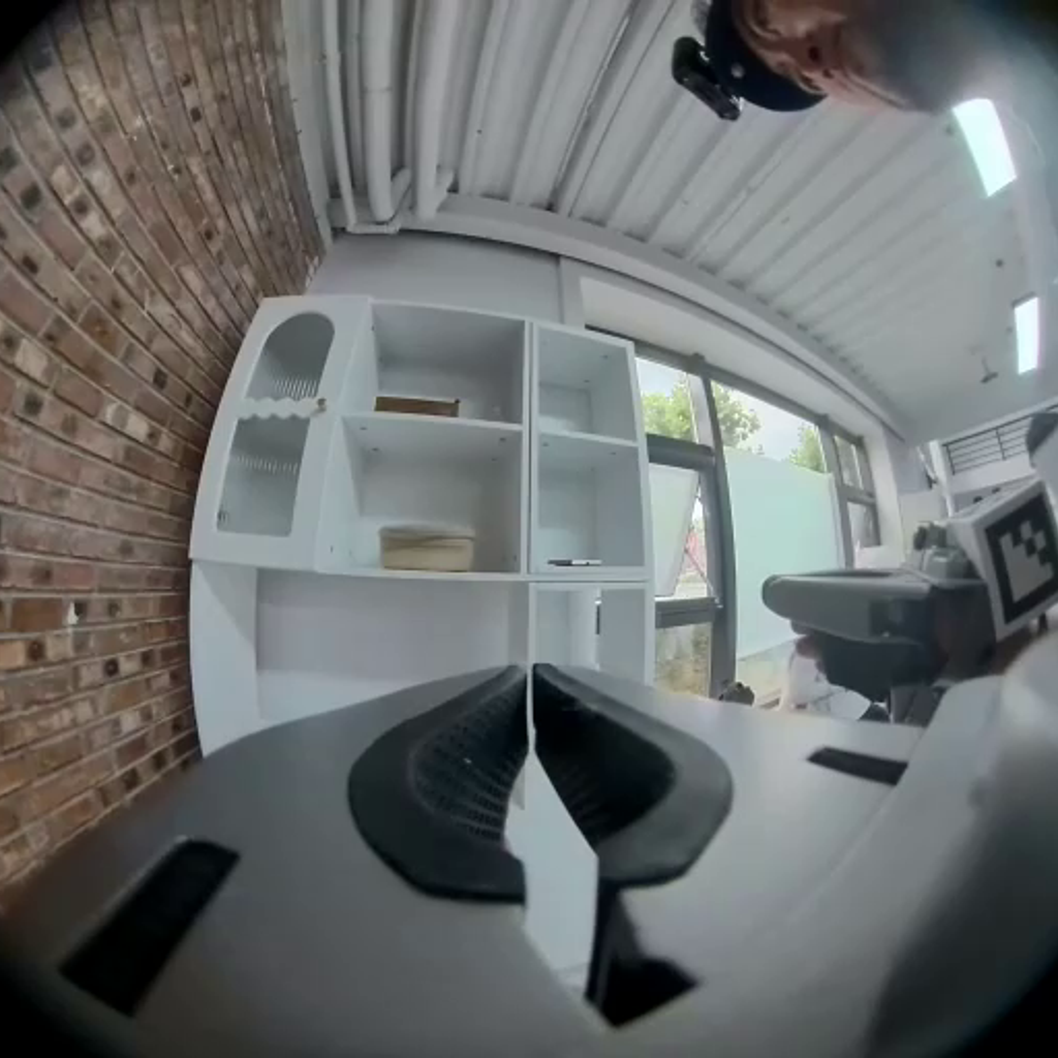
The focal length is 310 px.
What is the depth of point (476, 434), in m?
0.68
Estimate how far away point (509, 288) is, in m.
1.12
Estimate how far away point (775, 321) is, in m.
1.51
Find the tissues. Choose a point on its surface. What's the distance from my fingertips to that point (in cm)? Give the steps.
Where the fingertips would meet: pixel (553, 665), depth ≈ 11.0 cm
Tissues: pixel (428, 548), depth ≈ 62.7 cm
Ahead = object depth − fingertip depth = 62.7 − 11.0 = 51.7 cm
Right of the fingertips ≈ -22.2 cm
Down from the fingertips ≈ 0.1 cm
Distance = √(ahead² + right² + down²) = √(51.7² + (-22.2)² + 0.1²) = 56.3 cm
